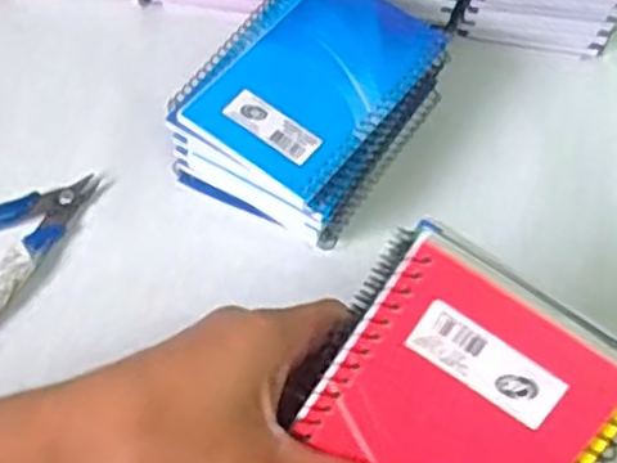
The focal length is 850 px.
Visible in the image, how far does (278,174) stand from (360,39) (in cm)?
9.5

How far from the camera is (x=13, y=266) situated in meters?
0.432

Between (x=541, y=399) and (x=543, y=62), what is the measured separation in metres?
0.299

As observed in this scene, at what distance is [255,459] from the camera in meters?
0.291

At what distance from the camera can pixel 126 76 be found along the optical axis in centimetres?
50.0

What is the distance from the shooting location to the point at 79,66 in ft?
1.652

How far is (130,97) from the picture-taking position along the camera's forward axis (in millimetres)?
494

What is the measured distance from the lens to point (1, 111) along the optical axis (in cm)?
48.4

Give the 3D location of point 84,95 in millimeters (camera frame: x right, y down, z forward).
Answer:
(-131, -80, 493)

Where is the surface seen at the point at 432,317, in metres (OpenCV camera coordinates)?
(0.041, 0.028, 0.283)

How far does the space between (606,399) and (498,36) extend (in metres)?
0.304

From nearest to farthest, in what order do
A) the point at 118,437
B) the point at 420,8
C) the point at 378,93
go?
the point at 118,437
the point at 378,93
the point at 420,8

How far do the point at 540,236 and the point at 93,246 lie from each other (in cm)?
24.1

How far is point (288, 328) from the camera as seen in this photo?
12.32 inches

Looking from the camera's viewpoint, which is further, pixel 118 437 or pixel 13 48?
pixel 13 48

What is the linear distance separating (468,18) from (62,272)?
0.277 meters

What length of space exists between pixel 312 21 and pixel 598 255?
200 millimetres

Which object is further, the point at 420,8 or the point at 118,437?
the point at 420,8

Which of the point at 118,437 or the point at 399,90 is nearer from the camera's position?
the point at 118,437

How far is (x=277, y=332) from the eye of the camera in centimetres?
31.1

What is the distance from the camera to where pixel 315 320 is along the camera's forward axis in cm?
31.9

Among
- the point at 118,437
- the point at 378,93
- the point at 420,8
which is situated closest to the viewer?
the point at 118,437

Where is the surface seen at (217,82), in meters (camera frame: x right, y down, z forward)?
(-0.047, -0.077, 0.434)
